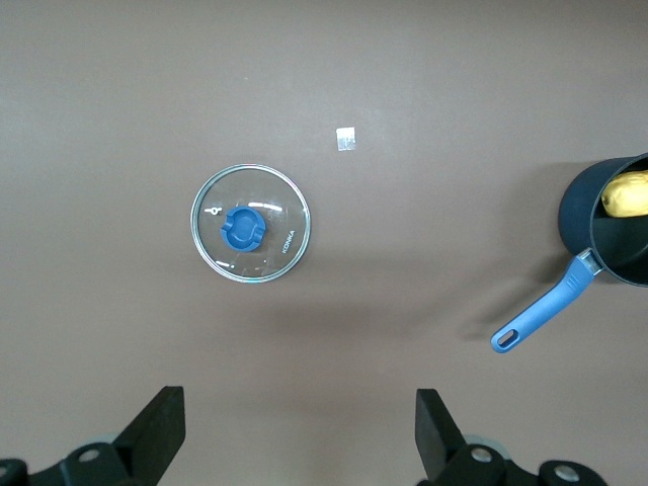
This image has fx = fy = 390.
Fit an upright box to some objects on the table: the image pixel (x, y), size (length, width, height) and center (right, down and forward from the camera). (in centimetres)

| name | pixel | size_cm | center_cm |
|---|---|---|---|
| glass pot lid | [251, 223] | [16.6, 16.6, 4.7] | [-10.6, -2.3, 54.4] |

